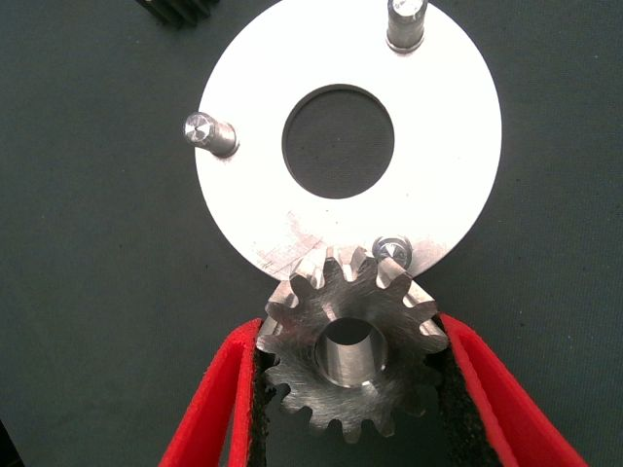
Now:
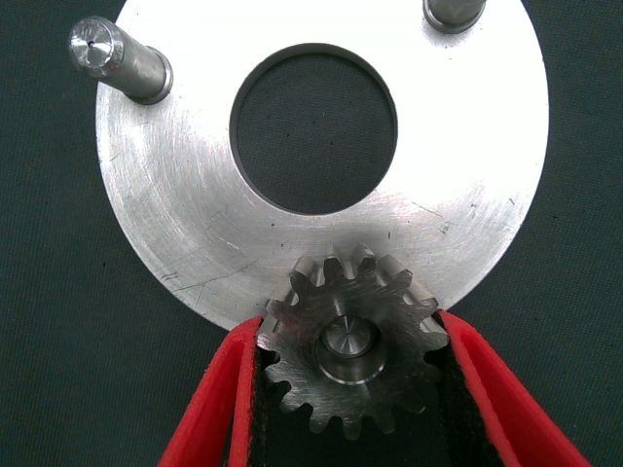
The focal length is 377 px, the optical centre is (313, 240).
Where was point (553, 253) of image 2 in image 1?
[523, 205]
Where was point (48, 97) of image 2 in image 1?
[160, 161]
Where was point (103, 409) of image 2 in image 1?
hidden
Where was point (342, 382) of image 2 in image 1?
moved
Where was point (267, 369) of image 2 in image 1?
on the gripper
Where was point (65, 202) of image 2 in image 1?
[178, 228]
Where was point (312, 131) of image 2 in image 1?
[334, 151]
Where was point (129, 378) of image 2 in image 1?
hidden
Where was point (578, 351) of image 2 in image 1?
[559, 276]
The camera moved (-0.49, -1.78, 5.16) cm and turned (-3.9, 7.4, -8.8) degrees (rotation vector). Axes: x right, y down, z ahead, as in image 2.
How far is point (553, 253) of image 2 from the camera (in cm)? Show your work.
Match in image 1: (523, 205)
Lens distortion: small
Without the rotation = (523, 205) rotated by (3.9, -7.4, 8.8) degrees = (469, 209)
Parallax in x = 469 − 553 = -84 px
Pixels from centre = 469 − 313 = 156 px
Depth = (focal length × move right − pixels from centre × move ahead) / parallax = (377 × (-0.49) − 156 × 5.16) / (-84) = (-184.73 − 804.96) / (-84) = -989.69 / (-84) = 11.8 cm
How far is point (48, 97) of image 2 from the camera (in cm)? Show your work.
Match in image 1: (160, 161)
Lens distortion: small
Without the rotation = (160, 161) rotated by (3.9, -7.4, 8.8) degrees = (114, 99)
Parallax in x = 114 − 48 = 66 px
Pixels from centre = 114 − 313 = -199 px
Depth = (focal length × move right − pixels from centre × move ahead) / parallax = (377 × (-0.49) − (-199) × 5.16) / 66 = (-184.73 − (-1026.84)) / 66 = 842.11 / 66 = 12.8 cm
